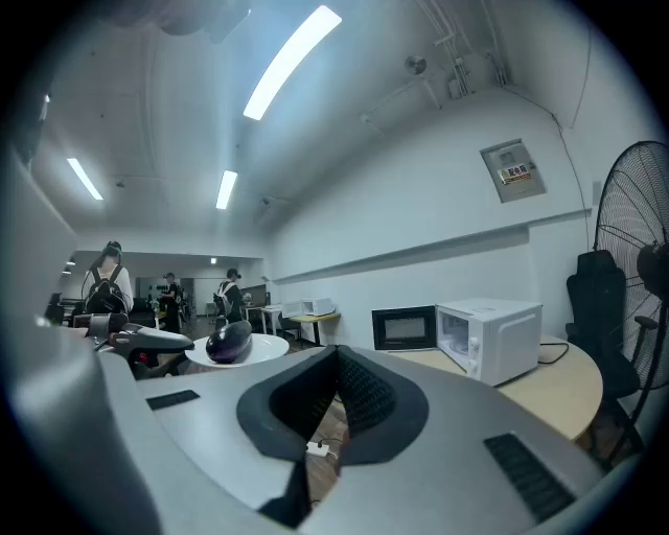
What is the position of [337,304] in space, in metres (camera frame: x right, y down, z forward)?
(-0.005, 0.582, 2.538)

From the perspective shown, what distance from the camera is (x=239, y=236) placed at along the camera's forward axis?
3.949m

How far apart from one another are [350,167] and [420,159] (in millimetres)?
1090

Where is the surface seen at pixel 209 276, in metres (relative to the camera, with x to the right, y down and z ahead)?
(-4.162, 0.236, 4.311)

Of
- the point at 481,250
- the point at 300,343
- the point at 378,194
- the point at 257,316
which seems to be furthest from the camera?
the point at 257,316

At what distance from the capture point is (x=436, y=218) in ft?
4.427

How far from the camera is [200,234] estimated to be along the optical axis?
3.330 m

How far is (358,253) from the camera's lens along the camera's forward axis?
2069mm

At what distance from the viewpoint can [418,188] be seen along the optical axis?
1.462 metres

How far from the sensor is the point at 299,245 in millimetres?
3166

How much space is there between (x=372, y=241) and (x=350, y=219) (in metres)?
0.508

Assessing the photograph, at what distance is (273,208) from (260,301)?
254.1 centimetres

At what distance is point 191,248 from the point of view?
10.302ft

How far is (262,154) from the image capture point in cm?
208.5

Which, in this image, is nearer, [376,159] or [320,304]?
[376,159]

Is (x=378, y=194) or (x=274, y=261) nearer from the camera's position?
(x=378, y=194)

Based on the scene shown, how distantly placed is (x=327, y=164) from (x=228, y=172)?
159.0cm

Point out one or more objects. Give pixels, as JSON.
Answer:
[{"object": "eggplant", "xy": [231, 340]}]
